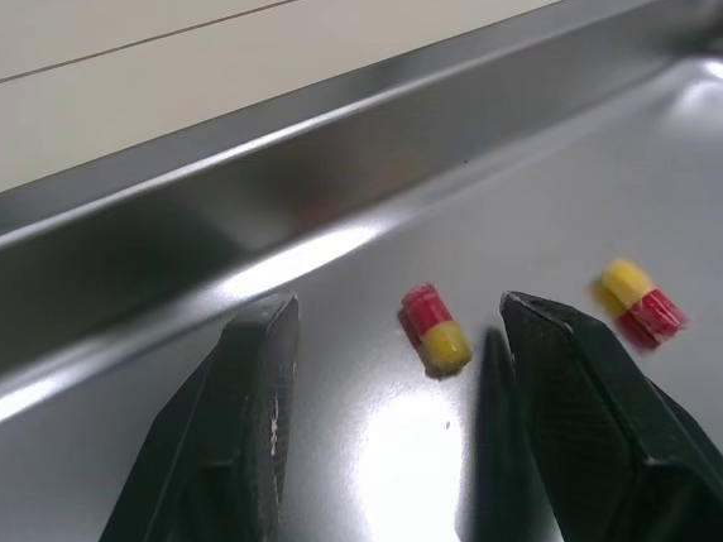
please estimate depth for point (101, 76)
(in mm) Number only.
139
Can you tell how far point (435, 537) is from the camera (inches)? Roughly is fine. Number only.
3
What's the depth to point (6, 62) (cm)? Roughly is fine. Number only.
14
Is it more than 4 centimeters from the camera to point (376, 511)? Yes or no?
Yes
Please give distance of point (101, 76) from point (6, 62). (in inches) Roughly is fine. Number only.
1
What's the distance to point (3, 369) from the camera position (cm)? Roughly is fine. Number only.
9
